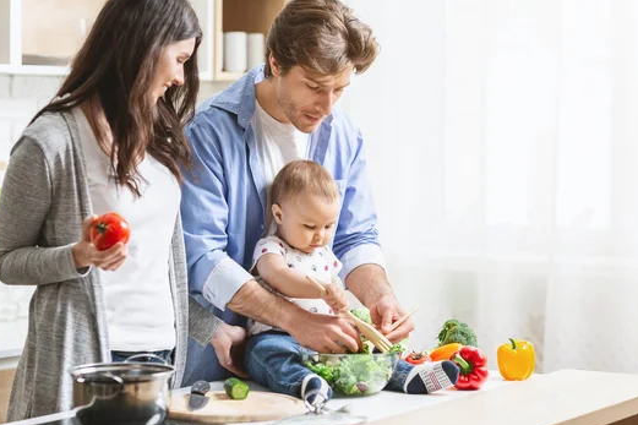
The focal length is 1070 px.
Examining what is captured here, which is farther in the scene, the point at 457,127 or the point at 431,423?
the point at 457,127

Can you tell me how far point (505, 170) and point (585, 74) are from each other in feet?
1.34

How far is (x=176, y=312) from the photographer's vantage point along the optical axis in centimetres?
209

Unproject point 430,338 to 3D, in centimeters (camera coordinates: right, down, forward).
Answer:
(37, 42, 360)

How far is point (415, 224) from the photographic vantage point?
3642mm

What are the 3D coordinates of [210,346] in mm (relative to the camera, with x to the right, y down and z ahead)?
(-231, 283, 2271)

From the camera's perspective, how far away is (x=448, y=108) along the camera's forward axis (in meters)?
3.53

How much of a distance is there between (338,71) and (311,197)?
0.26 metres

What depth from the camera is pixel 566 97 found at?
317 centimetres

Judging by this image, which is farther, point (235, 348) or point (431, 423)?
point (235, 348)

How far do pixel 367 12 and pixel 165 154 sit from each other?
178cm

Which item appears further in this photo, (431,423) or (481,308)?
(481,308)

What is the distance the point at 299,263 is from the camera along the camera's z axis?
2.22m

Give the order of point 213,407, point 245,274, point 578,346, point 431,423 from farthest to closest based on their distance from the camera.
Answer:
point 578,346 → point 245,274 → point 213,407 → point 431,423

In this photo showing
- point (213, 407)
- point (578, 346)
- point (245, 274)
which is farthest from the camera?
point (578, 346)

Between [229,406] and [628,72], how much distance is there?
179 centimetres

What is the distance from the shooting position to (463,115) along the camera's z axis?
11.4 feet

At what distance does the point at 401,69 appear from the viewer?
3665 millimetres

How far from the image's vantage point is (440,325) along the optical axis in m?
3.57

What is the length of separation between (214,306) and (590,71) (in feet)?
4.89

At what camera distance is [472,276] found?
3472 mm

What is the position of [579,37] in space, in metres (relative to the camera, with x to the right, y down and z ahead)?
(0.77, -0.52, 3.15)

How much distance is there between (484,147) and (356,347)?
5.06 ft
